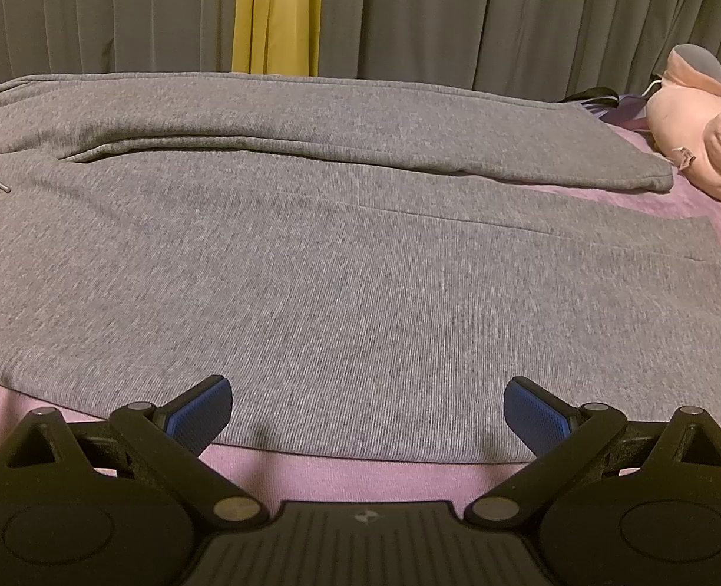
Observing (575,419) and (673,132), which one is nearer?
(575,419)

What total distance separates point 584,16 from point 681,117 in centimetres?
91.1

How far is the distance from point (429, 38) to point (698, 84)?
842 mm

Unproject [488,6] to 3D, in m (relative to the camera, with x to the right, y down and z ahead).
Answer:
(0.372, -0.838, 1.052)

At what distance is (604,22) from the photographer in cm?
107.0

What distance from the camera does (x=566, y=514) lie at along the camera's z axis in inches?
2.11

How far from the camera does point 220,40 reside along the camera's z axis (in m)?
1.104

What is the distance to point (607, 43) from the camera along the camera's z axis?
112.0cm

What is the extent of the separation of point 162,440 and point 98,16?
5.011 feet

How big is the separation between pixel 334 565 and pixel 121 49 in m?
1.525

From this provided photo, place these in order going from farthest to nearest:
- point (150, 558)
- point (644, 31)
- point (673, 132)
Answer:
point (644, 31) > point (673, 132) > point (150, 558)

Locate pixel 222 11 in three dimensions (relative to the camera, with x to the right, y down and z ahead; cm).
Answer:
(-40.8, -81.4, 104.4)

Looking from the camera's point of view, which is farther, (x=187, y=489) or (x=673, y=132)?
(x=673, y=132)

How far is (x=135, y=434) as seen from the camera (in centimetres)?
7.6

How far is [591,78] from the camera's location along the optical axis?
120.5 cm

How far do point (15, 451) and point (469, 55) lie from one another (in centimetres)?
137.3

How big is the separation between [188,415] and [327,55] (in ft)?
4.189

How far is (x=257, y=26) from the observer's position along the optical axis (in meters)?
1.079

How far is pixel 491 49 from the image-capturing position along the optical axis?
44.83 inches

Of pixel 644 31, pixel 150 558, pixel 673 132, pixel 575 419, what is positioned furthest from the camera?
pixel 644 31

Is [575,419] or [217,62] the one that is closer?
[575,419]

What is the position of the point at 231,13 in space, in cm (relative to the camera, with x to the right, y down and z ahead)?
(-38.0, -80.8, 105.0)

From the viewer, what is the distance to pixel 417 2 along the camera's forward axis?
1.048 m
